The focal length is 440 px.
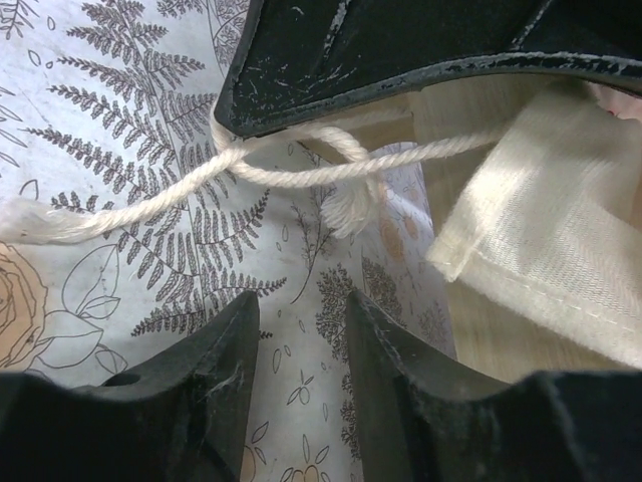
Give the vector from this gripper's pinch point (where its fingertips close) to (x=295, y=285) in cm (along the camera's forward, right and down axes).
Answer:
(5.0, -0.5, 0.0)

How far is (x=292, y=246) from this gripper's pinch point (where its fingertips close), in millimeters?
60

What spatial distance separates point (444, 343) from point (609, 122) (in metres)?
0.222

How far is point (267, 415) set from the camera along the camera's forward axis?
6.38 inches

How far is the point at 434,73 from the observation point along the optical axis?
0.103 meters

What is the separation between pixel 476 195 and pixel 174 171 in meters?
0.109

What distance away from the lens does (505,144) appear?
0.381ft

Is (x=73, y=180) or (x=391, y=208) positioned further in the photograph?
(x=391, y=208)

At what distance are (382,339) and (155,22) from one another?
163 millimetres

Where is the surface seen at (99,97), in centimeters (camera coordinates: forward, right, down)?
(14.6, -7.6, -4.9)

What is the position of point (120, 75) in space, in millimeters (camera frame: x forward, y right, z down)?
(156, -73, -60)

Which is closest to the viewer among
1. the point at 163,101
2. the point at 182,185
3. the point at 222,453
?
the point at 222,453

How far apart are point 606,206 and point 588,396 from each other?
9.8 cm

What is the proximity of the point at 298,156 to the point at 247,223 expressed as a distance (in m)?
0.055

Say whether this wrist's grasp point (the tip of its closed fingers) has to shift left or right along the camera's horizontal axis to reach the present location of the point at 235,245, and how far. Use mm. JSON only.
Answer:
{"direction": "left", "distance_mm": 28}

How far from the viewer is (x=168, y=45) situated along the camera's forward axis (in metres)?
0.181

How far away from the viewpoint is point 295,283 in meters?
0.199

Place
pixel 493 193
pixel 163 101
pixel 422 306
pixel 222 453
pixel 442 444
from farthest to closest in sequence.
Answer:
pixel 422 306 → pixel 163 101 → pixel 493 193 → pixel 222 453 → pixel 442 444

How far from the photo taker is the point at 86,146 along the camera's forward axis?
136 millimetres

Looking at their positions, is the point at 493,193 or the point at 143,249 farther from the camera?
the point at 143,249

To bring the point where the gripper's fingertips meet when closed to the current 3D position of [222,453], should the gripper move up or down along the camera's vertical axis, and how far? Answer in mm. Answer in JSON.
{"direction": "down", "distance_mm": 23}

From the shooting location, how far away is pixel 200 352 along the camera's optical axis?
0.088 m

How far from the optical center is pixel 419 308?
0.298 metres

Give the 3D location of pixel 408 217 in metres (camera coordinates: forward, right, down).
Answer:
(0.332, 0.066, -0.018)

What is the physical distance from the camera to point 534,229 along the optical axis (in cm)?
11.2

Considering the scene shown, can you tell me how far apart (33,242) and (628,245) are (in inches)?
6.08

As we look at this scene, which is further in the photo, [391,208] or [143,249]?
[391,208]
